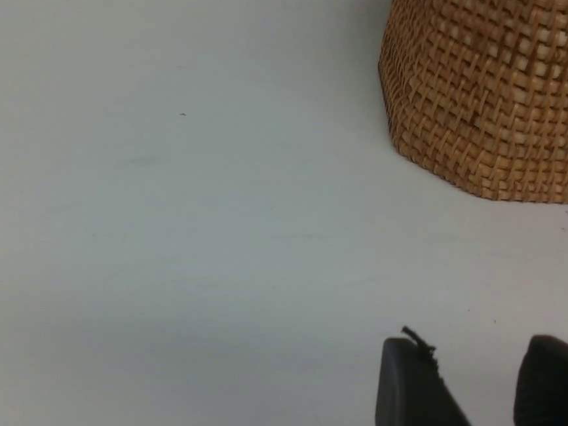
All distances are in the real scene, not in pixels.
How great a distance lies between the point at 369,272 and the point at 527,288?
72 millimetres

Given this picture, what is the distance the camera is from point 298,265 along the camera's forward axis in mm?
275

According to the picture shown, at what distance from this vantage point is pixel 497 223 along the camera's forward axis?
311mm

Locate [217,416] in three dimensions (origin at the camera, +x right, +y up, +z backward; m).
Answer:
(-0.025, -0.076, -0.218)

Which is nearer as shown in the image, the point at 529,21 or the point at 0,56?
the point at 529,21

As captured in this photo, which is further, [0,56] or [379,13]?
[379,13]

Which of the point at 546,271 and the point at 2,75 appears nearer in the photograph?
the point at 546,271

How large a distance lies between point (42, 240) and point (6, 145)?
3.09 inches

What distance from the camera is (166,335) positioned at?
24.1 centimetres

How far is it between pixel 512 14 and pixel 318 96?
0.138 meters

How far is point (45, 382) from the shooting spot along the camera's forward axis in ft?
0.721

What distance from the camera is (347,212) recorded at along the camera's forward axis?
30.5 cm

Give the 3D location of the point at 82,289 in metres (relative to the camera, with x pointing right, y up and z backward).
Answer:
(-0.088, -0.033, -0.253)

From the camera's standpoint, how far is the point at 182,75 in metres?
0.381

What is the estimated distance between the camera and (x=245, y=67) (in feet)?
1.296

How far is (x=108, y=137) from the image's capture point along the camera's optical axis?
32.9 cm

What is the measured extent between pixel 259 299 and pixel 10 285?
0.356ft

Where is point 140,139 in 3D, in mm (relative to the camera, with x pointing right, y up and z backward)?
(-81, 41, -330)

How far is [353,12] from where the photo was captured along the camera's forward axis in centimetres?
46.7

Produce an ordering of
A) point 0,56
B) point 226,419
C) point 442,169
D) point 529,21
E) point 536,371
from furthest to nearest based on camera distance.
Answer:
point 0,56 > point 442,169 > point 529,21 > point 226,419 > point 536,371

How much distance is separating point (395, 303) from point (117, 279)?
124 millimetres

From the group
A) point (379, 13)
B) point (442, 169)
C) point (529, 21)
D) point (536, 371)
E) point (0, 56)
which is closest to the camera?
point (536, 371)

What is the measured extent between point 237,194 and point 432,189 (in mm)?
105
